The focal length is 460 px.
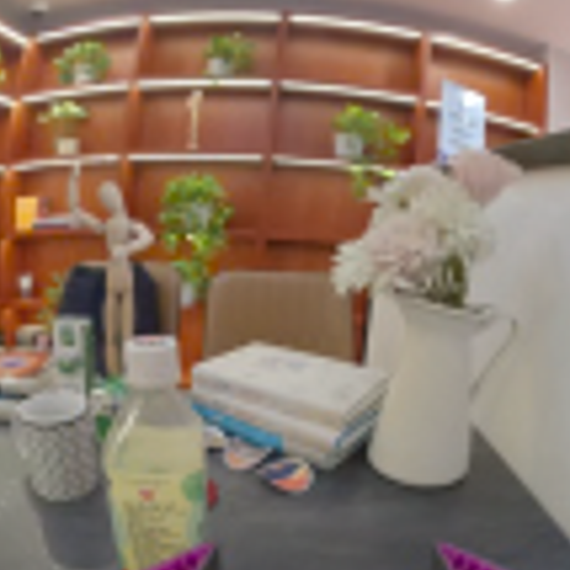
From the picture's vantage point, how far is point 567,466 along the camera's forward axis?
403 millimetres

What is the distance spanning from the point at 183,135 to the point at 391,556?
259.4 cm

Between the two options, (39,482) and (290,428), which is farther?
(290,428)

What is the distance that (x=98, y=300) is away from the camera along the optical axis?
1271mm

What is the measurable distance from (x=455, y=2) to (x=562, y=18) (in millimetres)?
637

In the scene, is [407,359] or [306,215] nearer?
[407,359]

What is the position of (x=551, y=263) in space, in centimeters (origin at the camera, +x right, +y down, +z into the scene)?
(31.8, -3.7, 49.9)

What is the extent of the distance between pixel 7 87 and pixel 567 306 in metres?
3.209

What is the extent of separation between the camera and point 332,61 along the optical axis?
100.07 inches

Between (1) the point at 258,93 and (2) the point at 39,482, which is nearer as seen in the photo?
(2) the point at 39,482

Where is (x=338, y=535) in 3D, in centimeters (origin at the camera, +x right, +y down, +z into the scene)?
(4.8, 23.3, 38.9)

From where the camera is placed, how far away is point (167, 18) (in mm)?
2320

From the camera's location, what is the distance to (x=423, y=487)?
1.574ft

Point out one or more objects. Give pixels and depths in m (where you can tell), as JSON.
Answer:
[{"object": "clear bottle", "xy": [157, 466]}, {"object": "pale cup", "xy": [61, 444], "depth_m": 0.403}, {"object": "white vase", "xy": [428, 375], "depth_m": 0.484}]

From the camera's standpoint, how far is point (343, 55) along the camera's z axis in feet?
8.326

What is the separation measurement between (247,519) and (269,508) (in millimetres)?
28

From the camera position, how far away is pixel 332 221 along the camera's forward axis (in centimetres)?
266.0

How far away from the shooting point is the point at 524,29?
225.8 cm
